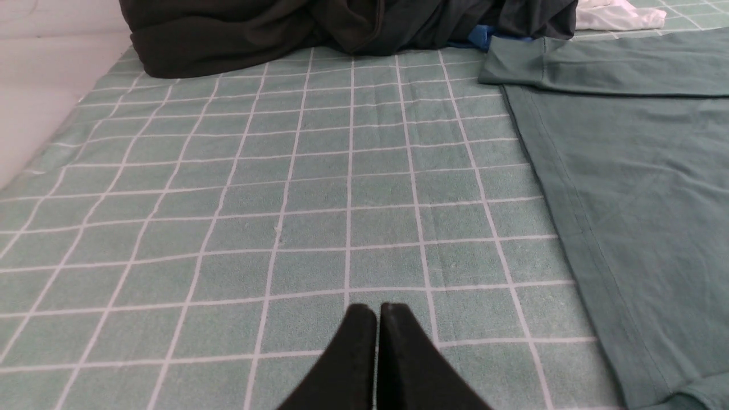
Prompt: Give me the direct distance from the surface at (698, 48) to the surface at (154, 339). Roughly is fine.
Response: approx 56 cm

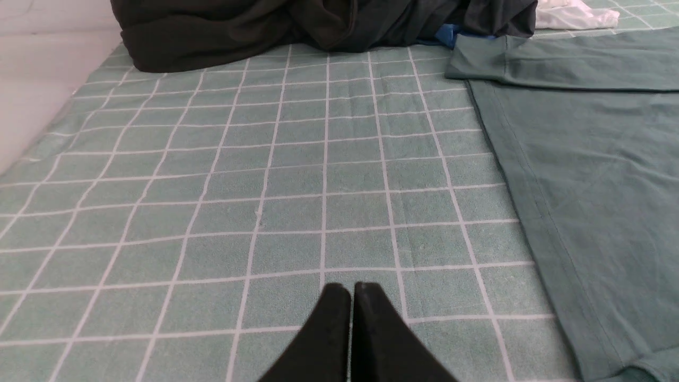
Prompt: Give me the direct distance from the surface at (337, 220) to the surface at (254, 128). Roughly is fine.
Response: approx 16 cm

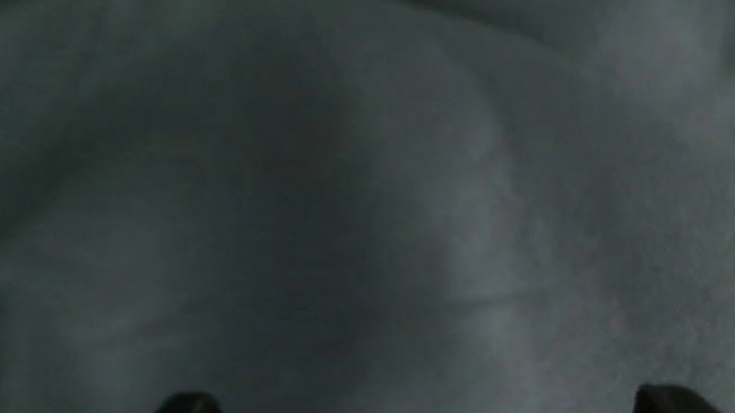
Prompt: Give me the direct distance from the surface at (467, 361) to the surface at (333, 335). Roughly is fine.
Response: approx 3 cm

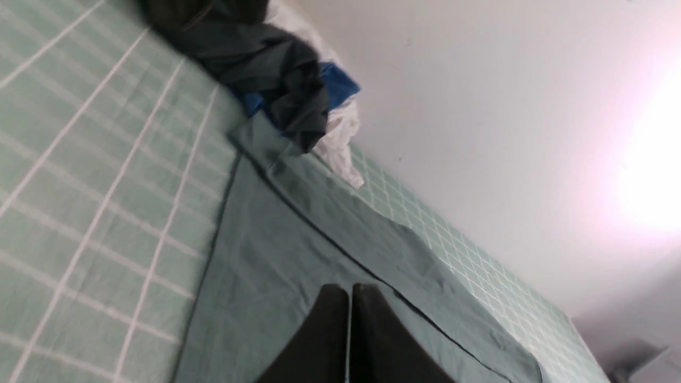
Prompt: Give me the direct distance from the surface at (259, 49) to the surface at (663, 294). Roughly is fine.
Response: approx 112 cm

